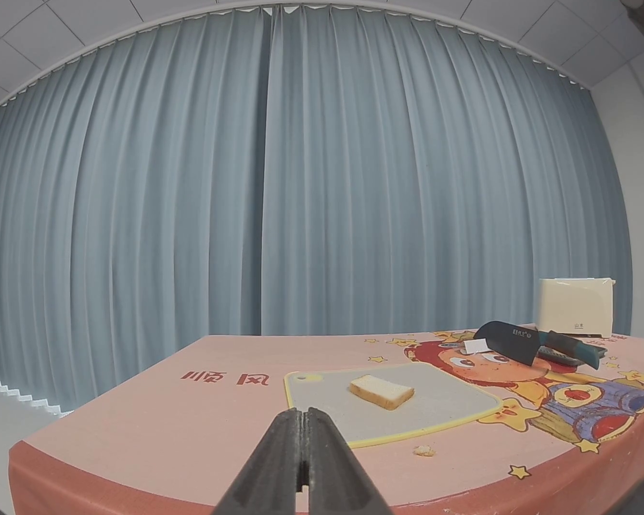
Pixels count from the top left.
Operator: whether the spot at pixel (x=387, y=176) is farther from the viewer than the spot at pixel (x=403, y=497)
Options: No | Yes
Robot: Yes
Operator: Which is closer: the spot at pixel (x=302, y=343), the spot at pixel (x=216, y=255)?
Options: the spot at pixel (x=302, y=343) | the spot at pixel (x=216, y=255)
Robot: the spot at pixel (x=302, y=343)
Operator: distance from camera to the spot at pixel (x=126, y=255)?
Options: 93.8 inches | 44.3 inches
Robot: 44.3 inches
